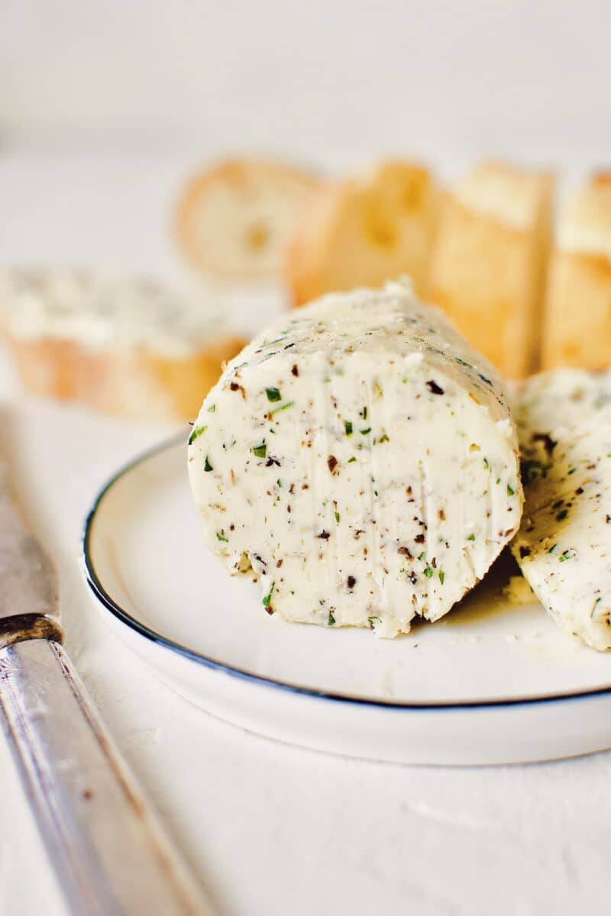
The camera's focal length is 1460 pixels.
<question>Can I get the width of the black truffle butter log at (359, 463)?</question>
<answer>4.9 centimetres</answer>
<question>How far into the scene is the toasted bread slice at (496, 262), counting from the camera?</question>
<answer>31.3 centimetres</answer>
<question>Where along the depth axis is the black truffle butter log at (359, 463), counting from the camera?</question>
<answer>21.7 centimetres</answer>
